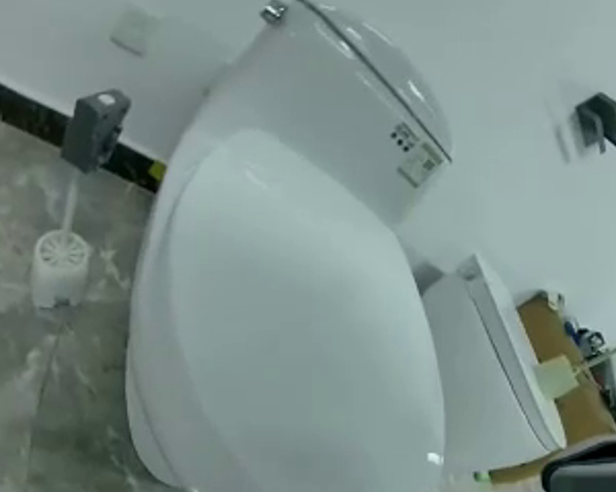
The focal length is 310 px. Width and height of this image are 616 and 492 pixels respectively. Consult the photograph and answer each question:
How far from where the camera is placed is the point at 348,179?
0.558m

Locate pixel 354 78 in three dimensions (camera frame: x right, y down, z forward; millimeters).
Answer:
(56, -254, 474)

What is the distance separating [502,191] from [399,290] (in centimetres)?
78.3

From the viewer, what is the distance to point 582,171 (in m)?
0.864

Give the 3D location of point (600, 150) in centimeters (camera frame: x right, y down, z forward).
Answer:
(86.4, -38.5, 73.3)

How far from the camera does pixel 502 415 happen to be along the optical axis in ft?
2.030

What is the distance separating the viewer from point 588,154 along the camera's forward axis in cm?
82.4

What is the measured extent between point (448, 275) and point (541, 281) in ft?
2.313

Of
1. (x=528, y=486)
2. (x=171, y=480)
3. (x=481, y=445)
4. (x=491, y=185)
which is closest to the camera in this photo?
(x=171, y=480)

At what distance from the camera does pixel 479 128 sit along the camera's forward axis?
822mm

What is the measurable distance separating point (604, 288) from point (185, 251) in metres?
2.068

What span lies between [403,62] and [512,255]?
102.5 centimetres

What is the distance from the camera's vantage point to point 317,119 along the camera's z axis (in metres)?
0.496

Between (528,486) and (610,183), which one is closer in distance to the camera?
(610,183)

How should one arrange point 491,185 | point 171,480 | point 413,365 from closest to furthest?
point 413,365 < point 171,480 < point 491,185

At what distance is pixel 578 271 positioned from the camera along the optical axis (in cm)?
119.7

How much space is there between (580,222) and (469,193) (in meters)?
0.579

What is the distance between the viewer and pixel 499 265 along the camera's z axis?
1.184 metres

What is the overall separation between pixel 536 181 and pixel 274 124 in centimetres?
91.8

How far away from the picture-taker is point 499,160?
0.881 metres

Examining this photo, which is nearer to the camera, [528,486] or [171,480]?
[171,480]

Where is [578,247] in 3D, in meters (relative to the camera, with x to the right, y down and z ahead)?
(1.193, -0.083, 1.097)

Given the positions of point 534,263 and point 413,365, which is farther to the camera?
point 534,263
